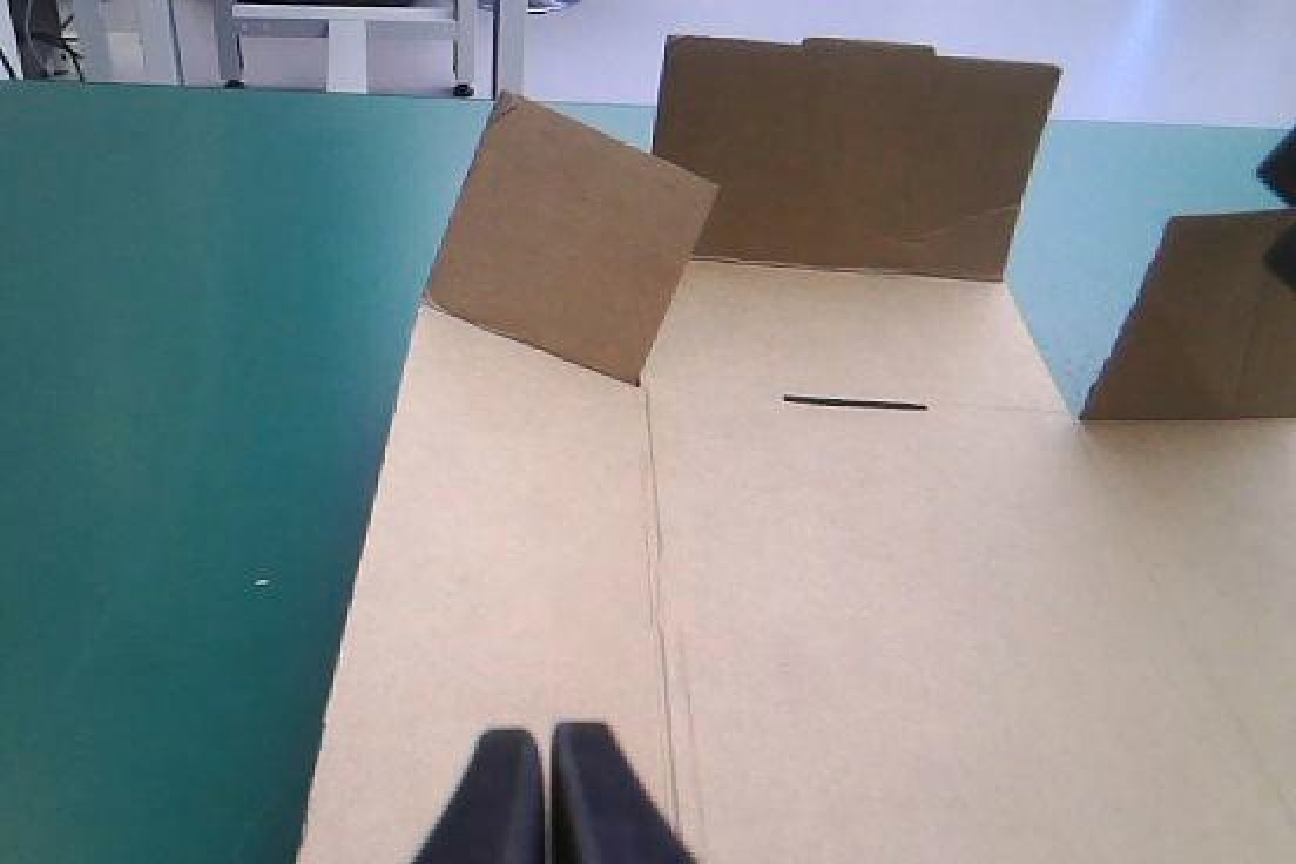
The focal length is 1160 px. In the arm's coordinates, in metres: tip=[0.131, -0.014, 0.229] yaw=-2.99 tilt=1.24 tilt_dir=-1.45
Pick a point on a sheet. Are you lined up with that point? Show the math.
Sheet: at (851, 635)
Spot straight below the gripper: below the picture
Offset right in the picture ≈ 0.119 m
Offset up in the picture ≈ 0.195 m
Picture right, in the arm's axes = (cos(yaw), sin(yaw)) = (cos(-2.99), sin(-2.99)) = (-0.989, -0.151)
Picture up, in the arm's axes = (-sin(yaw), cos(yaw)) = (0.151, -0.989)
Move = offset right * picture right + offset up * picture up = 0.119 * (-0.989, -0.151) + 0.195 * (0.151, -0.989) = (-0.088, -0.211) m
Goal = tip + move = (0.131, -0.014) + (-0.088, -0.211) = (0.043, -0.225) m
Distance to move = sqrt((-0.088)^2 + (-0.211)^2) = 0.229 m
Lined up (within 0.02 m)? 0.229 >= 0.02, so no
